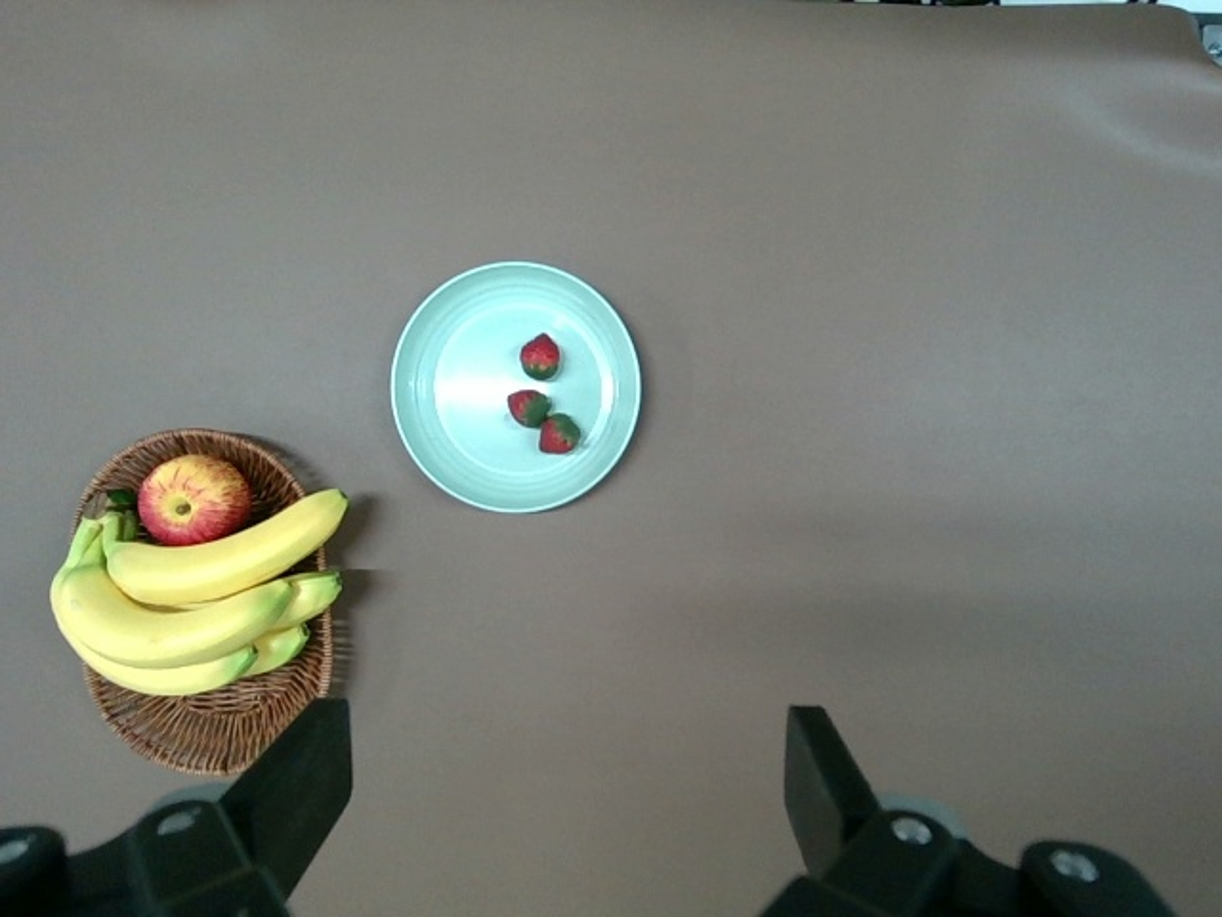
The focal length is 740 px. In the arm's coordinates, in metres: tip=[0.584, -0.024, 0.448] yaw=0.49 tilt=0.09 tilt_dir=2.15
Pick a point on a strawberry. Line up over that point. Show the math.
Strawberry: pixel (527, 405)
Spot straight below the gripper: (610, 544)
Gap right in the image ≈ -0.062 m
Gap up in the image ≈ 0.113 m
Image right, in the arm's axes = (cos(yaw), sin(yaw)) = (cos(0.49), sin(0.49)) = (0.882, 0.471)
Image up, in the arm's axes = (-sin(yaw), cos(yaw)) = (-0.471, 0.882)
Move = gap right × image right + gap up × image up = -0.062 × (0.882, 0.471) + 0.113 × (-0.471, 0.882) = (-0.108, 0.070) m
Target = tip + move = (0.584, -0.024) + (-0.108, 0.070) = (0.476, 0.046) m
Distance to move = √((-0.108)² + 0.070²) = 0.129 m
Lined up to begin with (within 0.02 m)? 0.129 ≥ 0.02, so no
